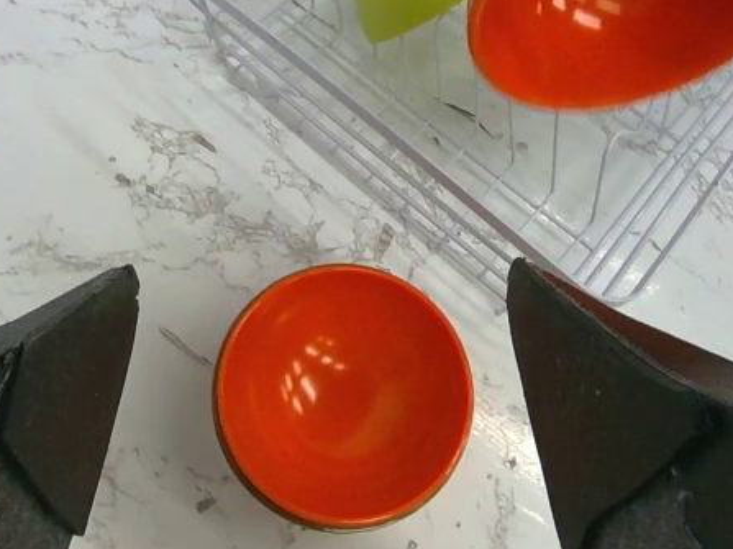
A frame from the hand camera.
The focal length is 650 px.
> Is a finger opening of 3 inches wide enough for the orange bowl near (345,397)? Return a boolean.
False
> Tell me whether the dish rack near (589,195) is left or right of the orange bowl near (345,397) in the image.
Right
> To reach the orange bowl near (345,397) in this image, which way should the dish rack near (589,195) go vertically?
Down
